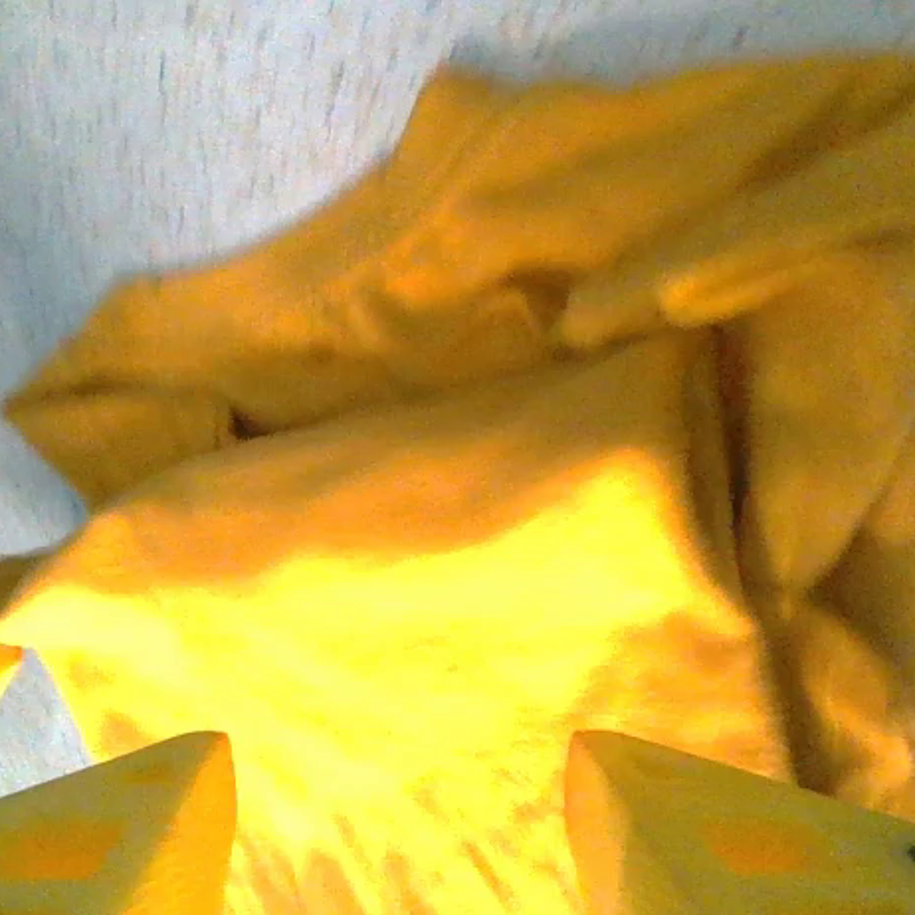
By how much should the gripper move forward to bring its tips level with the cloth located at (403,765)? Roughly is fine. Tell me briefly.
The cloth located at (403,765): 5cm.
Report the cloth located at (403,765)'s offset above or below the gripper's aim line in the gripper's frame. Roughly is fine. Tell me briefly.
Go 6cm down.
